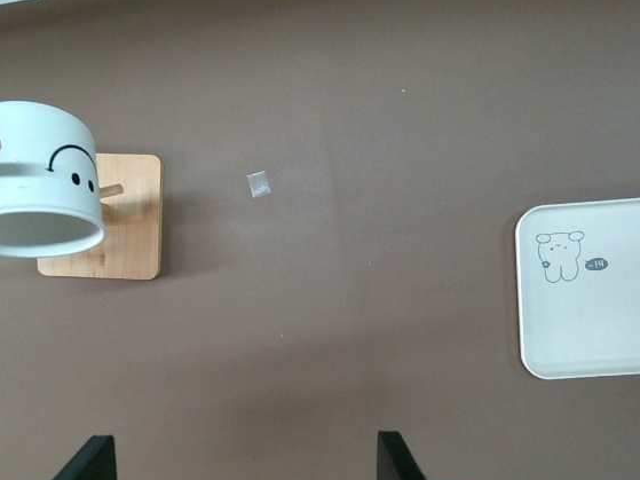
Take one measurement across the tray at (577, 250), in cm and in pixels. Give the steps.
Actual span ≈ 21.9 cm
Opposite edges: (576, 203), (584, 376)
Span in the image = √((584 − 576)² + (376 − 203)²) = 173 px
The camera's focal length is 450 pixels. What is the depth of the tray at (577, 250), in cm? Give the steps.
Depth = focal length × actual span / span in the image = 450 × 21.9 / 173 = 57.0 cm
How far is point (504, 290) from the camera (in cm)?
56.2
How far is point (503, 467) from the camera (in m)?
0.572
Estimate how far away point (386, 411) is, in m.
0.576
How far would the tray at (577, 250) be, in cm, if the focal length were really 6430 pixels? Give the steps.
Depth = focal length × actual span / span in the image = 6430 × 21.9 / 173 = 814.0 cm
